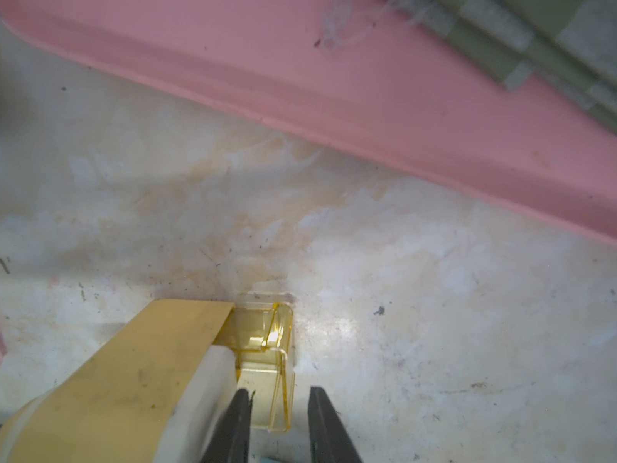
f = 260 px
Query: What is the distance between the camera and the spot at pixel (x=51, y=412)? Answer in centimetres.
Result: 7.7
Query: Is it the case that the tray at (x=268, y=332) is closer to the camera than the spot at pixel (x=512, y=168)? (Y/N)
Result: N
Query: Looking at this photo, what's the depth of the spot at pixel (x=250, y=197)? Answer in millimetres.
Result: 121
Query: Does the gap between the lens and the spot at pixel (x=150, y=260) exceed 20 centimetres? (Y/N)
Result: N
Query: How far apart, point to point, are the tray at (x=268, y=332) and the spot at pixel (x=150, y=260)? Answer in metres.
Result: 0.076
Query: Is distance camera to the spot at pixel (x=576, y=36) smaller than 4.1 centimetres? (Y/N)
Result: N
